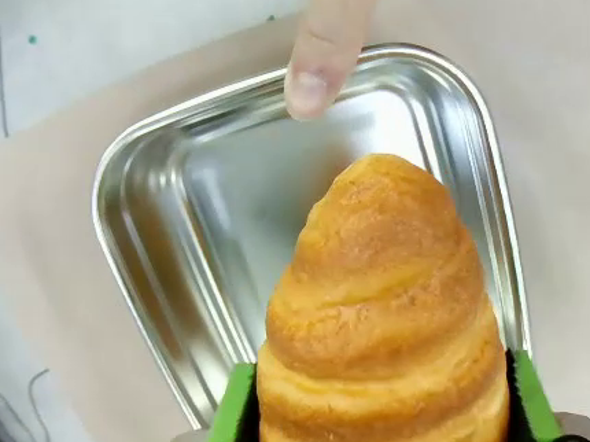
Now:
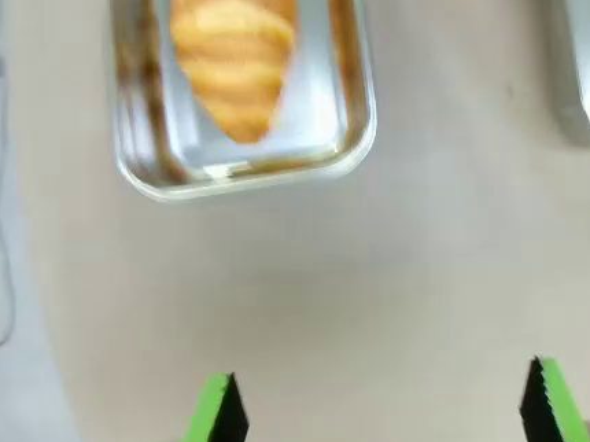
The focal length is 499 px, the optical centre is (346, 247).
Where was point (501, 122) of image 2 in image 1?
out of view
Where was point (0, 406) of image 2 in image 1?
[70, 421]
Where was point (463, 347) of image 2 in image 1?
out of view
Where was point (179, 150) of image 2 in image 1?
hidden
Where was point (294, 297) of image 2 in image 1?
out of view
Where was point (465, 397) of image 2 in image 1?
out of view
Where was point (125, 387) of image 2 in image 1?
out of view
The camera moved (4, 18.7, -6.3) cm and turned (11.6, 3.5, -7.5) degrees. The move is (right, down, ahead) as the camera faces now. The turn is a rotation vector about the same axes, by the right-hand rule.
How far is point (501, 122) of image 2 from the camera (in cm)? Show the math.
In image 1: out of view, so can't triangulate
Depth by eye ≈ 28.4 cm
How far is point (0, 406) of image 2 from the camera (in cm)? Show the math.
In image 1: (70, 421)
Lens distortion: too large to triangulate
Depth by eye ≈ 122.0 cm
